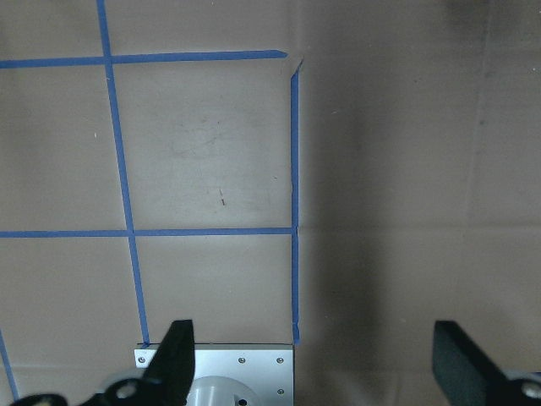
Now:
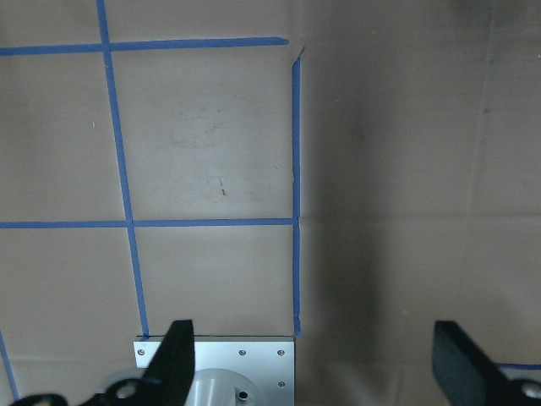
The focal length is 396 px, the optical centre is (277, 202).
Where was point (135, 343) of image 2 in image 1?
[136, 351]
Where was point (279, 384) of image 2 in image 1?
[278, 392]
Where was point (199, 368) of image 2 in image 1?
[198, 376]
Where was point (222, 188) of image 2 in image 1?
[222, 198]
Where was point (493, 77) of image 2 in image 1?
[488, 89]
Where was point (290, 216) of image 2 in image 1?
[289, 225]
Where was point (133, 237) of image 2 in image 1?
[134, 246]
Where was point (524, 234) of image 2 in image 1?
[520, 243]
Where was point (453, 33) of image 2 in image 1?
[449, 46]
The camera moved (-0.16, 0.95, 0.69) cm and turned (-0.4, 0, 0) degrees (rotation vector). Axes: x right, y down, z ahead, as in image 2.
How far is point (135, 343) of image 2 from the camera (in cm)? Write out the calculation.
Match in image 1: (136, 351)
Lens distortion: small
With the camera's turn undone = (136, 351) rotated by (0.4, 0, 0) degrees = (136, 348)
Disparity in y = 348 - 343 = 5 px, too small to triangulate
Depth by eye: about 61.3 cm
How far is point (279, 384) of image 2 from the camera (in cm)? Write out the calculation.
Match in image 1: (278, 392)
Lens distortion: small
With the camera's turn undone = (278, 392) rotated by (0.4, 0, 0) degrees = (278, 389)
Disparity in y = 389 - 384 = 5 px, too small to triangulate
Depth by eye: about 62.5 cm
